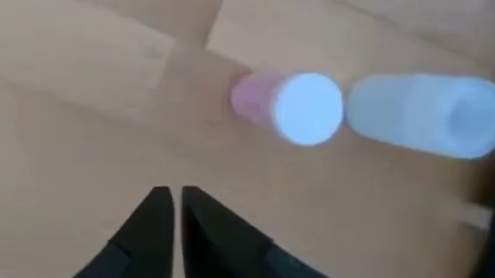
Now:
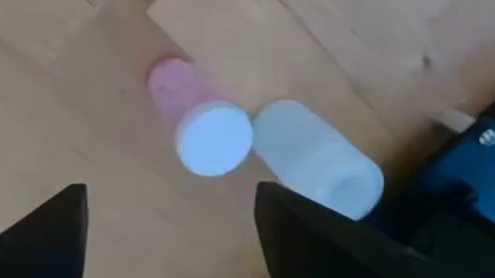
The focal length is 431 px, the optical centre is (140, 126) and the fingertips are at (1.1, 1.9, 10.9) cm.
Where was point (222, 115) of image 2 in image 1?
[306, 80]
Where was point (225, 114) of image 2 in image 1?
[309, 79]
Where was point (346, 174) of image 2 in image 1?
[456, 97]
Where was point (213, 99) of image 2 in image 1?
[292, 74]
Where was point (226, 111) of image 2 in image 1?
[309, 76]
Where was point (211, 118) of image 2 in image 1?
[296, 85]
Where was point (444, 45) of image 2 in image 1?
out of view
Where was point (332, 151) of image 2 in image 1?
[430, 86]
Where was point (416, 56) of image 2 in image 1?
out of view
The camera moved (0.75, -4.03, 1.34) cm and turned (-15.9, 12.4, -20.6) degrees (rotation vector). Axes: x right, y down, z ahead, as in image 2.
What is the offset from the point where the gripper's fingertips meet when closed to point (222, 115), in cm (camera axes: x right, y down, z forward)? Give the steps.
Same point in image 1: (306, 80)
Lens distortion: small
With the camera's turn undone = (306, 80) rotated by (15.9, -12.4, 20.6) degrees = (239, 8)
Disparity in y = 8 − 115 = -107 px
Pixels from centre = 8 − 126 = -118 px
Depth = (focal length × move down − pixels from centre × move ahead) ÷ disparity = (431 × (-4.03) − (-118) × 1.34) ÷ (-107) = (-1736.93 − (-158.12)) ÷ (-107) = -1578.81 ÷ (-107) = 14.8 cm
Right of the camera = (x − centre x) × depth ÷ focal length = (222 − 140) × 14.8 ÷ 431 = 2.8 cm
Down from the camera = (y − centre y) × depth ÷ focal length = (115 − 126) × 14.8 ÷ 431 = -0.4 cm
Offset = (right, down, depth) − fingertips = (2.8, -0.4, 14.8) − (1.1, 1.9, 10.9) = (1.7, -2.3, 3.9) cm
If I closed now, would that point be between the fingertips? no
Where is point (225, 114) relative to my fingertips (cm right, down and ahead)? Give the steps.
Same point in image 1: (309, 79)
Lens distortion: small
With the camera's turn undone = (309, 79) rotated by (15.9, -12.4, 20.6) degrees = (242, 8)
Disparity in y = 8 − 114 = -106 px
Pixels from centre = 8 − 126 = -118 px
Depth = (focal length × move down − pixels from centre × move ahead) ÷ disparity = (431 × (-4.03) − (-118) × 1.34) ÷ (-106) = (-1736.93 − (-158.12)) ÷ (-106) = -1578.81 ÷ (-106) = 14.9 cm
Right of the camera = (x − centre x) × depth ÷ focal length = (225 − 140) × 14.9 ÷ 431 = 2.9 cm
Down from the camera = (y − centre y) × depth ÷ focal length = (114 − 126) × 14.9 ÷ 431 = -0.4 cm
Offset = (right, down, depth) − fingertips = (2.9, -0.4, 14.9) − (1.1, 1.9, 10.9) = (1.8, -2.3, 4.0) cm
If I closed now, would that point be between the fingertips? no
